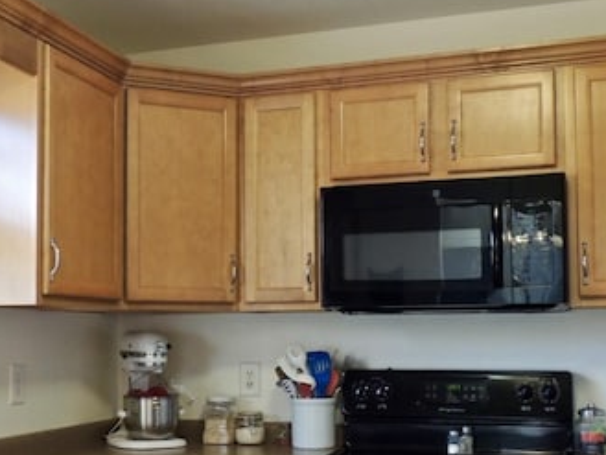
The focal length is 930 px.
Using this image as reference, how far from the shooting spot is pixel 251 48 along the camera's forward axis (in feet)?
11.8

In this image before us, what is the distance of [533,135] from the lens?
3.01 metres

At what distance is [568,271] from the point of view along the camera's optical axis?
9.61ft

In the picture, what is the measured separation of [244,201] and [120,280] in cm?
52

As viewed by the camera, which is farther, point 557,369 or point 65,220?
point 557,369

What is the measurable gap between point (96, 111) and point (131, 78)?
26cm

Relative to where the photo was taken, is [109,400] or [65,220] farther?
[109,400]

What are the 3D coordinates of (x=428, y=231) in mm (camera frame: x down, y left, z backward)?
(14, -388, -2993)

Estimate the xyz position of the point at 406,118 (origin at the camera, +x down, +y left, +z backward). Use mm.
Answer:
(-349, -329, -3113)

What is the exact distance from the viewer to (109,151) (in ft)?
9.71

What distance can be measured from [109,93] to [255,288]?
81cm

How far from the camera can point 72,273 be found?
2673 mm

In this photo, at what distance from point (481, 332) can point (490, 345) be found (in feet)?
0.18

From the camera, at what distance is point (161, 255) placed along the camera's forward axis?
3.07 meters

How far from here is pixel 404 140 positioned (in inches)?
122

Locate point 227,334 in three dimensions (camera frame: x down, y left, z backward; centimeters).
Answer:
(40, 29, -349)

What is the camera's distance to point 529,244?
2.90m

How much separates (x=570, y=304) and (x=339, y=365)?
828 mm

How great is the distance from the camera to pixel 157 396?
10.5 feet

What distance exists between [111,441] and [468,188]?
4.78 feet

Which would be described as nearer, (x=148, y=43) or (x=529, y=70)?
(x=529, y=70)
